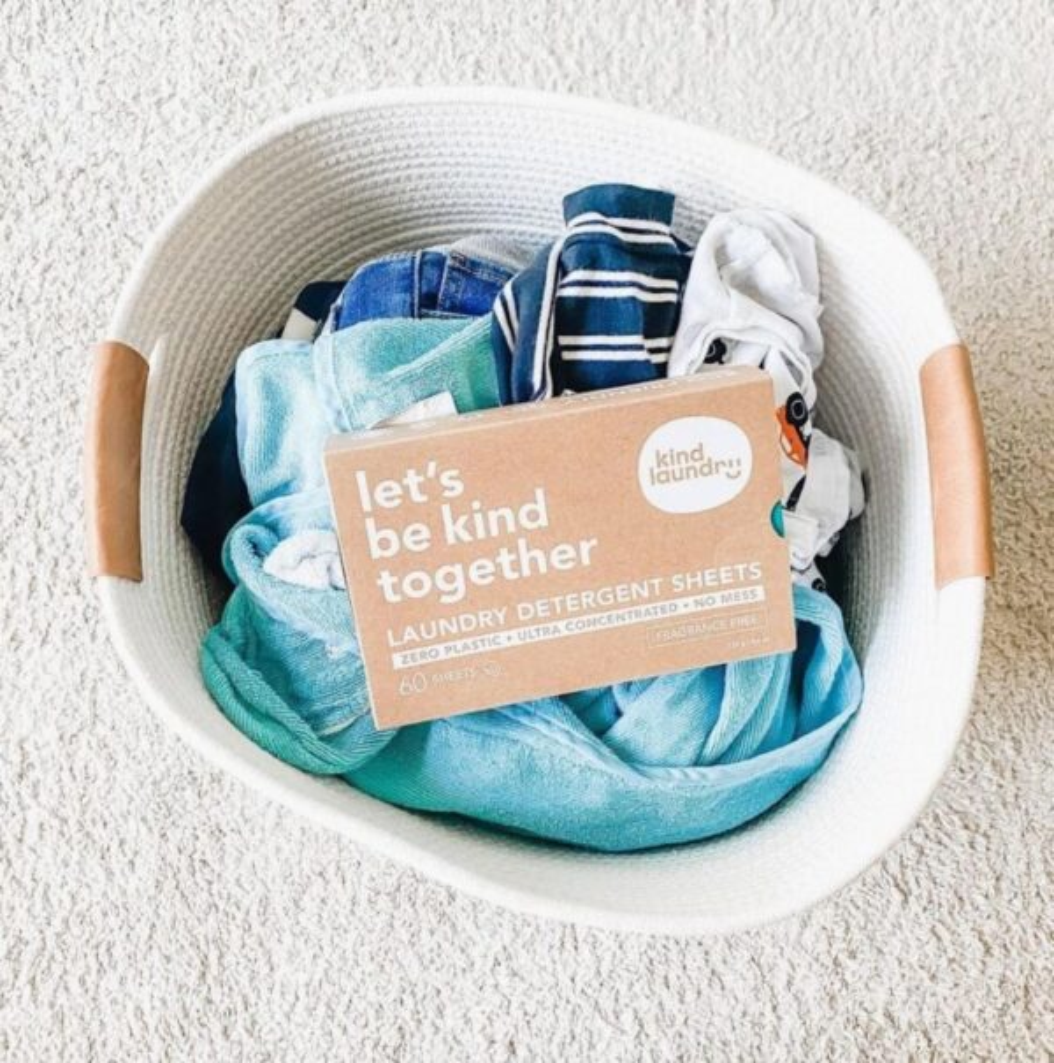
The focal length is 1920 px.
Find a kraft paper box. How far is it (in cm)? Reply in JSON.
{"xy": [564, 543], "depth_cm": 88.6}
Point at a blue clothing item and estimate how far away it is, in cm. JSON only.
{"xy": [534, 744], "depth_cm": 94.7}
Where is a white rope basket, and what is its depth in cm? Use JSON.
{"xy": [517, 188], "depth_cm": 103.1}
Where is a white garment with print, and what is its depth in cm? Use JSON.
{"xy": [782, 343], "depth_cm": 97.6}
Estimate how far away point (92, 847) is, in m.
1.151
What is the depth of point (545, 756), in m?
0.949
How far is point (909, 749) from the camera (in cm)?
92.0
